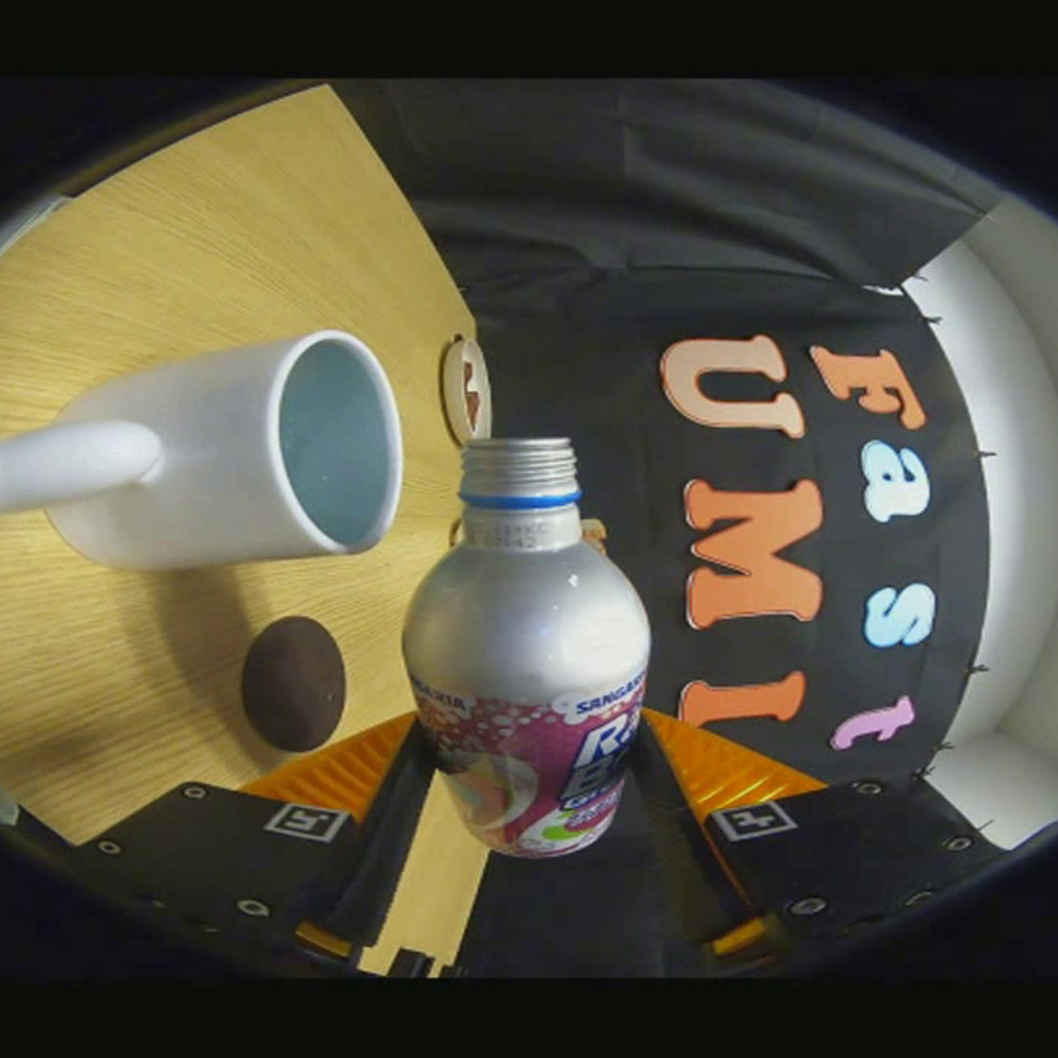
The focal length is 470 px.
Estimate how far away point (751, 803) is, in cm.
7.9
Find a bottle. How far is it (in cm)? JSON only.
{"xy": [523, 629], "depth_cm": 10.2}
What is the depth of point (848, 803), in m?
0.063
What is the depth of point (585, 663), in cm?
10.3
